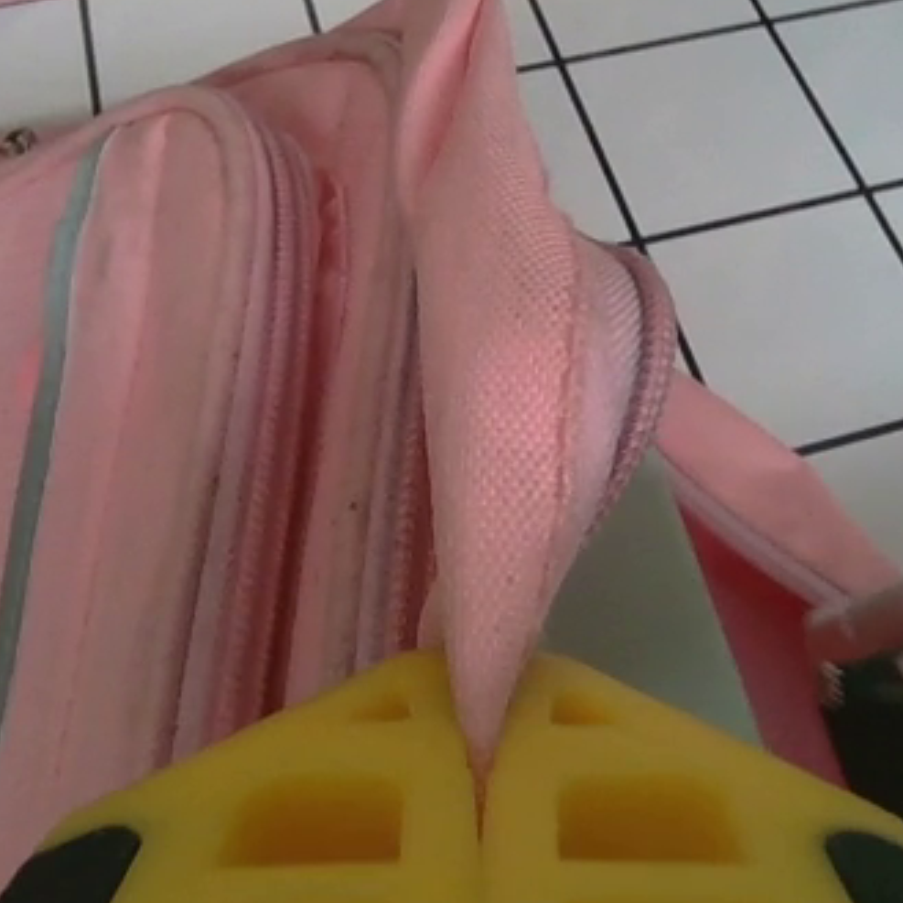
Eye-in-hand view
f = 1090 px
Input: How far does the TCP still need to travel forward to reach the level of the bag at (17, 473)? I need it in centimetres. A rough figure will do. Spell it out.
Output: Seven centimetres.
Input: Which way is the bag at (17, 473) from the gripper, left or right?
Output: Left.
